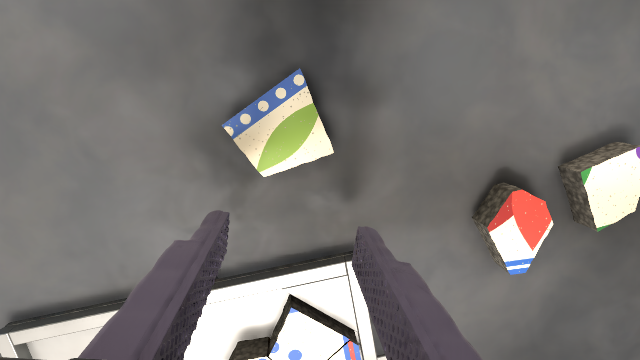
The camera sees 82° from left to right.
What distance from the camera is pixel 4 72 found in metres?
0.21

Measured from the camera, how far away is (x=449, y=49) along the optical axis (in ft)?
0.76

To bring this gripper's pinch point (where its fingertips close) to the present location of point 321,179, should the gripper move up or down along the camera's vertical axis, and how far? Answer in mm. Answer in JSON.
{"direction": "up", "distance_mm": 33}

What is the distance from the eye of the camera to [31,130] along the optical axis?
22.3 centimetres

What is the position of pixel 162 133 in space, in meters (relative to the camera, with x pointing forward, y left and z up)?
(0.230, 0.098, 0.029)

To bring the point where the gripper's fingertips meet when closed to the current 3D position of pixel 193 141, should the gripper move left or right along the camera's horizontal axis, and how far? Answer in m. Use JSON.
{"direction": "left", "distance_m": 0.065}

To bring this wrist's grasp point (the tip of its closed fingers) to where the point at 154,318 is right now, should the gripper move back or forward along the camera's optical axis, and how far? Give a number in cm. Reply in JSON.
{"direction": "back", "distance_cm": 10.5}

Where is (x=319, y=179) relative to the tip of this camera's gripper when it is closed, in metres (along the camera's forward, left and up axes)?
(0.040, -0.015, 0.033)

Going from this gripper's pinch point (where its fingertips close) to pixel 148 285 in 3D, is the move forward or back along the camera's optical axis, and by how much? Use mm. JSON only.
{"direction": "back", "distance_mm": 90}

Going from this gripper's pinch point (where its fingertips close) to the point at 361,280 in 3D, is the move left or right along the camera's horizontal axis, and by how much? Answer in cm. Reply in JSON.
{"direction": "right", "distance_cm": 3.6}

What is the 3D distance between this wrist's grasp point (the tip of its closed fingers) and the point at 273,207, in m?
0.05

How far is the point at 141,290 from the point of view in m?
0.11

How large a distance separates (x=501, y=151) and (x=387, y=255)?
13.6 cm

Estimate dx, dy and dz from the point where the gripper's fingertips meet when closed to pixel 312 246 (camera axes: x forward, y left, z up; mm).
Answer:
(50, -10, -13)

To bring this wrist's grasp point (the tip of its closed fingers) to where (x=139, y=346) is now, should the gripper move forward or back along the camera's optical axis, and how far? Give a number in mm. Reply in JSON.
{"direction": "back", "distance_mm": 117}

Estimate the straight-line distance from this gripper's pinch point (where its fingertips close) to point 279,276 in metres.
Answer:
0.05

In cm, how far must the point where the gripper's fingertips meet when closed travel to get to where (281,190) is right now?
4.8

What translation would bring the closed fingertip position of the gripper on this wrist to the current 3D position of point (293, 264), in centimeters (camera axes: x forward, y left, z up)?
(4.9, 0.3, -2.5)

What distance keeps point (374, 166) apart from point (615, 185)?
0.514ft

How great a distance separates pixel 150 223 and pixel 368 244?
14.9 cm
